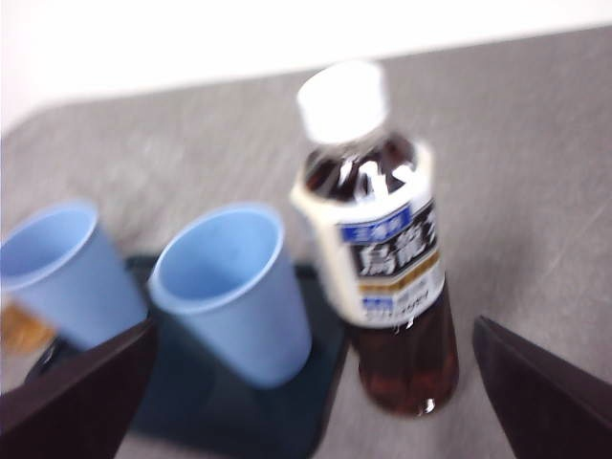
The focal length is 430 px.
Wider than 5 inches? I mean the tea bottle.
Nope.
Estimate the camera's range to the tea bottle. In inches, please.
6.8 inches.
